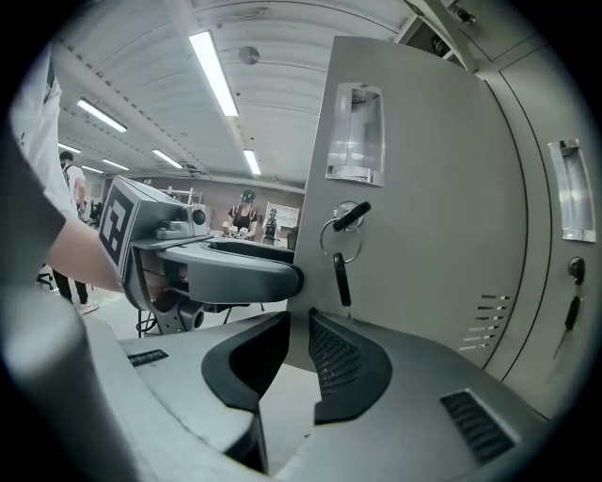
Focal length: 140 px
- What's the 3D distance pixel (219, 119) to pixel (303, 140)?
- 61.8 in
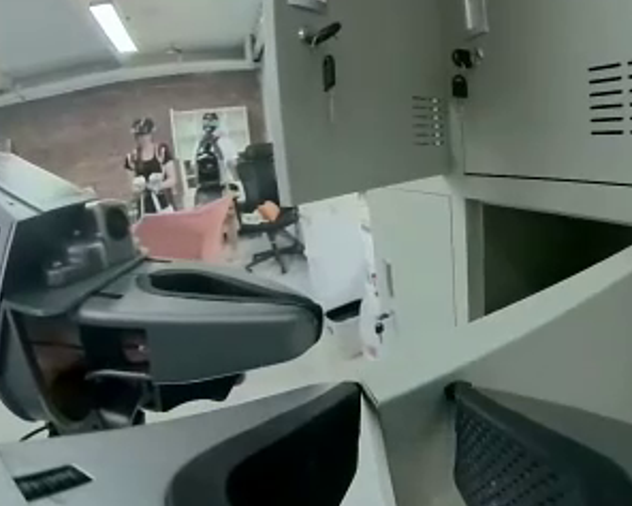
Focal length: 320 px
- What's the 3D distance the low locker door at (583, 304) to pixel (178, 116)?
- 194.2 in
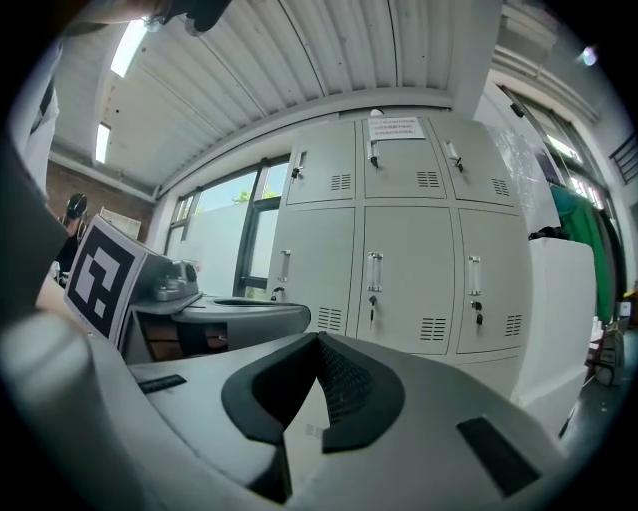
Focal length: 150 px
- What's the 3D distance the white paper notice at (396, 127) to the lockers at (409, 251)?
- 20.0 in
